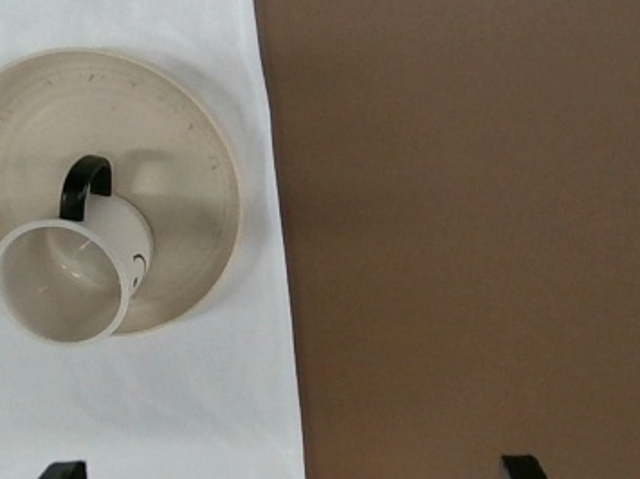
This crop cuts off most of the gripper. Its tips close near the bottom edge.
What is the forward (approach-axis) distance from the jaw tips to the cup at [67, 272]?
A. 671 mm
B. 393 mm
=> B
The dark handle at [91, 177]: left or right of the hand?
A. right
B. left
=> B
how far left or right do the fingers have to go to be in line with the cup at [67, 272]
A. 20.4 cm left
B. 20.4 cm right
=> A
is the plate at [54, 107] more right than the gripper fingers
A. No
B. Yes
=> A
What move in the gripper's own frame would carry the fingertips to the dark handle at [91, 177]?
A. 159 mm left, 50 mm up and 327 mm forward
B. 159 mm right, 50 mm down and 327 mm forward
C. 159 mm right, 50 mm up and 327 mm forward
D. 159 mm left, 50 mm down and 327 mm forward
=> A
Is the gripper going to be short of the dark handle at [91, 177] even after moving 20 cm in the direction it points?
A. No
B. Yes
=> B
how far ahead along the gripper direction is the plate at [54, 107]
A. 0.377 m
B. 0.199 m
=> A
